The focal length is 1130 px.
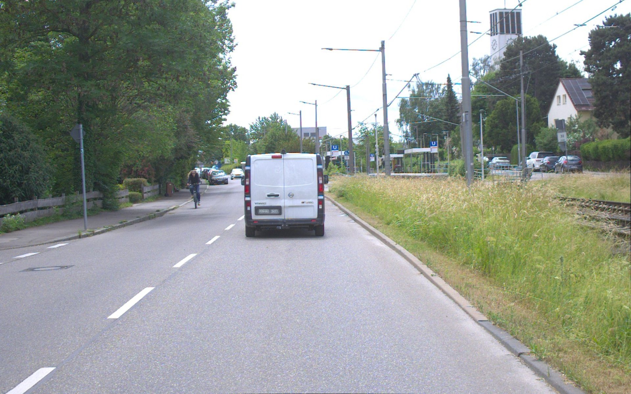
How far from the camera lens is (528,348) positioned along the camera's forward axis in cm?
929

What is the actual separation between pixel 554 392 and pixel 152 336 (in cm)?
407

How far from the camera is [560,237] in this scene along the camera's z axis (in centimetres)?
1525

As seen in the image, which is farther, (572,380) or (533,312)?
(533,312)

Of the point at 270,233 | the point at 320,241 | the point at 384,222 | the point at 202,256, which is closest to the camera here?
the point at 202,256

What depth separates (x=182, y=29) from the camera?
43866 millimetres

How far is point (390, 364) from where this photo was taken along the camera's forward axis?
8.86 m

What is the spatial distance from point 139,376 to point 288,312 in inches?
149

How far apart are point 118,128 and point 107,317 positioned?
3257 cm

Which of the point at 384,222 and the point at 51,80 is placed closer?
the point at 384,222

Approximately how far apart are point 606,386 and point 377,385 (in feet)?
5.16

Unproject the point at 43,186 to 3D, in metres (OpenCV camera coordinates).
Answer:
(-8.83, -0.23, 36.91)

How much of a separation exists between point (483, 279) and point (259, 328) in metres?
4.34

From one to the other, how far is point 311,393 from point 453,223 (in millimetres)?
11256

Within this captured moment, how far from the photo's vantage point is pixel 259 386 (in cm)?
791

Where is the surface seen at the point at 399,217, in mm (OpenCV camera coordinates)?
(2263, 636, 29614)

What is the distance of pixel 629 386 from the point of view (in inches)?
295

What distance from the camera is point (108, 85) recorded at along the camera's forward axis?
4433 cm

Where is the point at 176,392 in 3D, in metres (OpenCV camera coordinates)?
(-0.94, 1.37, 7.76)

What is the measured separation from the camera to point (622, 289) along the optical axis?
1157 centimetres

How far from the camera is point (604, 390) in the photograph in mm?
7344

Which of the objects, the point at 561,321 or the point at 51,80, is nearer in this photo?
the point at 561,321

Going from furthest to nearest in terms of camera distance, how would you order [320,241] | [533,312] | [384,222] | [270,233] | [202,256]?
1. [384,222]
2. [270,233]
3. [320,241]
4. [202,256]
5. [533,312]
